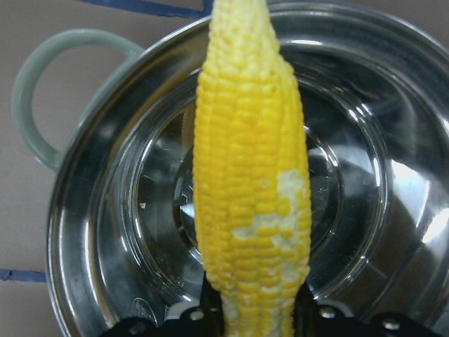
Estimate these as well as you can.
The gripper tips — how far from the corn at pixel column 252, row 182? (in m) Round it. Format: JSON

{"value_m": 0.07}

